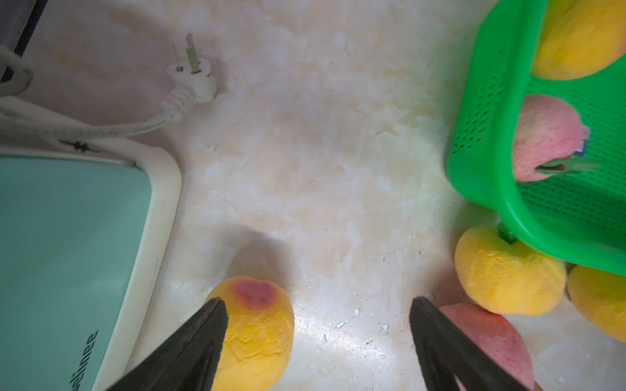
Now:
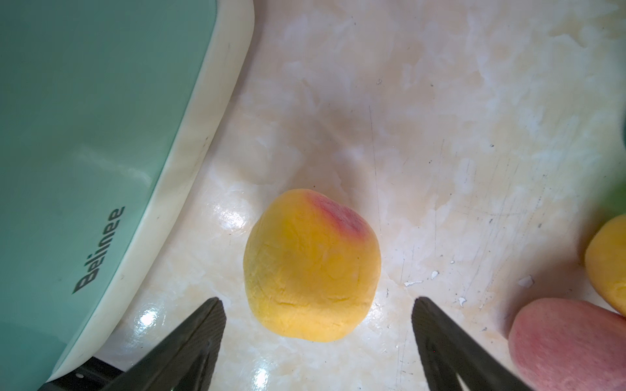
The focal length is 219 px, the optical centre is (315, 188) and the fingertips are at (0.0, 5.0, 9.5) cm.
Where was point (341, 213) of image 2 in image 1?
[254, 291]
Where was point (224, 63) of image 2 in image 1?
[162, 212]
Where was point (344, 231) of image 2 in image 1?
[252, 305]
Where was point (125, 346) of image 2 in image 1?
out of view
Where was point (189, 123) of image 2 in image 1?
[141, 257]
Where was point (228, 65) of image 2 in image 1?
[165, 211]
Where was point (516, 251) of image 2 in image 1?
[411, 276]
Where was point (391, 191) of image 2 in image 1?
[305, 257]
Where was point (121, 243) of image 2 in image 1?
[97, 358]
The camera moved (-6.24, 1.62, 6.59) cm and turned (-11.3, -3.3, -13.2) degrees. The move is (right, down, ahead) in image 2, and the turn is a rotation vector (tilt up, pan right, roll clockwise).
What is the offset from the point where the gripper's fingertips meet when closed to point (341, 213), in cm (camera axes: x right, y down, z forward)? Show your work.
In image 1: (254, 291)
Lens distortion: small
Corrected for the turn = (254, 291) rotated by (11.3, 3.3, 13.2) degrees = (255, 228)
Disparity in x = 255 - 341 = -86 px
Pixels from centre = 255 - 315 = -60 px
Depth = (focal length · move right - pixels from centre · move ahead) / disparity = (219 · (-6.24) - (-60) · 6.59) / (-86) = (-1366.56 - (-395.4)) / (-86) = -971.16 / (-86) = 11.3 cm
Right of the camera = (x - centre x) · depth / focal length = (341 - 315) · 11.3 / 219 = 1.3 cm
Down from the camera = (y - centre y) · depth / focal length = (213 - 188) · 11.3 / 219 = 1.3 cm
Offset = (right, down, depth) - fingertips = (1.3, 1.3, 11.3) - (0.0, 5.0, 9.5) = (1.3, -3.7, 1.8) cm
If I closed now, would that point be between the fingertips? no
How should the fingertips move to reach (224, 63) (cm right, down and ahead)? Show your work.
In image 1: (162, 212)
Lens distortion: small, but non-square pixels can throw off triangulation
Estimated depth ≈ 11.5 cm
Right of the camera ≈ -4.8 cm
Down from the camera ≈ -6.2 cm
Offset = (right, down, depth) - fingertips = (-4.8, -6.2, 11.5) - (0.0, 5.0, 9.5) = (-4.8, -11.2, 2.0) cm
If I closed now, would that point be between the fingertips? no
